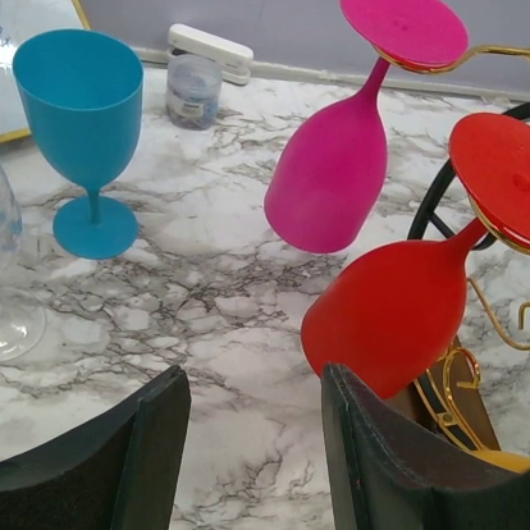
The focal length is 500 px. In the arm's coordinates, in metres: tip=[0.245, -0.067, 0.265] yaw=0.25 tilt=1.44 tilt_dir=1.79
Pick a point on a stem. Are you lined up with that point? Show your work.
Stem: at (92, 193)
Going straight down, the gripper lands at: (178, 521)
Gap right in the image: about -0.101 m
Gap up in the image: about 0.244 m
Image right, in the arm's axes = (cos(yaw), sin(yaw)) = (cos(0.25), sin(0.25)) = (0.969, 0.247)
Image up, in the arm's axes = (-sin(yaw), cos(yaw)) = (-0.247, 0.969)
Move = gap right * image right + gap up * image up = -0.101 * (0.969, 0.247) + 0.244 * (-0.247, 0.969) = (-0.158, 0.211) m
Goal = tip + move = (0.245, -0.067) + (-0.158, 0.211) = (0.087, 0.144) m
Length of the move = sqrt((-0.158)^2 + 0.211^2) = 0.264 m
Lined up (within 0.02 m)? 0.264 >= 0.02, so no
